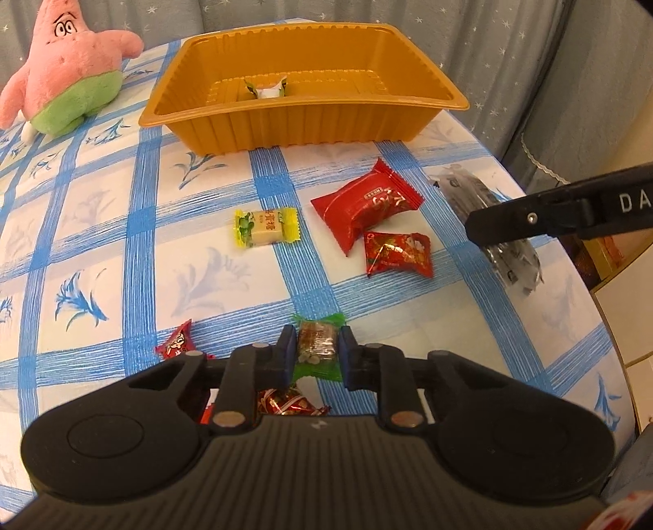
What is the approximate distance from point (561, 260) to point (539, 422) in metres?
0.226

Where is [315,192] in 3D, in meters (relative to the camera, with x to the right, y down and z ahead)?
(-0.003, -0.052, 0.237)

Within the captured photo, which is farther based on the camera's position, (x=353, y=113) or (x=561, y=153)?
(x=561, y=153)

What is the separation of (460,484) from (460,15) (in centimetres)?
102.8

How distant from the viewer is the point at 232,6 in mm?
527

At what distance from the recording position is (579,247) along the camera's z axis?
111.2 cm

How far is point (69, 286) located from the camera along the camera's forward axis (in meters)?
0.185

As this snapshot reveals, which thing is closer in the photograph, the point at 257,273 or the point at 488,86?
the point at 257,273

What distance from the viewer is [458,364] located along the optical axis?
0.274ft

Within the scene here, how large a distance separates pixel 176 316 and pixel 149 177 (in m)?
0.148

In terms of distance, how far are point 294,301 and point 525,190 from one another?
1240 millimetres

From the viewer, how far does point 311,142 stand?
10.48 inches

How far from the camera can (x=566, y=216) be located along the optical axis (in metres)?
0.090

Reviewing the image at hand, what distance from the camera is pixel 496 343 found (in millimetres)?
170

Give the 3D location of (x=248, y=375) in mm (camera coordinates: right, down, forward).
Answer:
(-20, 33, 80)

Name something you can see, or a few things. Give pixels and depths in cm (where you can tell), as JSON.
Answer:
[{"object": "pink star plush", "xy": [65, 69]}, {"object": "green-wrapped candy", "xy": [317, 341], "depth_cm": 14.0}, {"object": "blue-checked table", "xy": [102, 228], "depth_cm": 21.5}]

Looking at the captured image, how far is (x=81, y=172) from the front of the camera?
255mm

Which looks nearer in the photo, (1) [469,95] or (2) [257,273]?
(2) [257,273]
